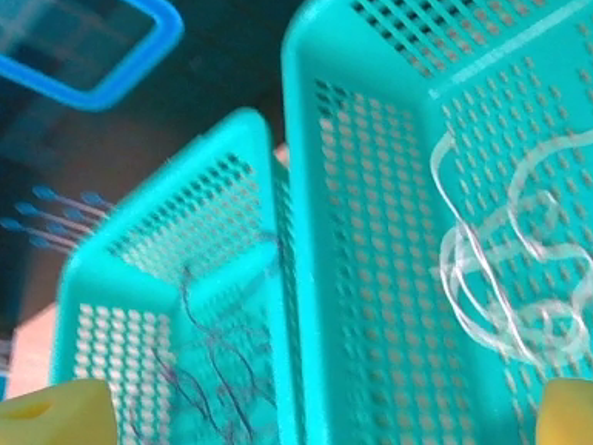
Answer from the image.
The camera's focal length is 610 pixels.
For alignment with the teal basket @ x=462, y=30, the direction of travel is right.
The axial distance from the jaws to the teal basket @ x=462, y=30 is 32.1 centimeters.
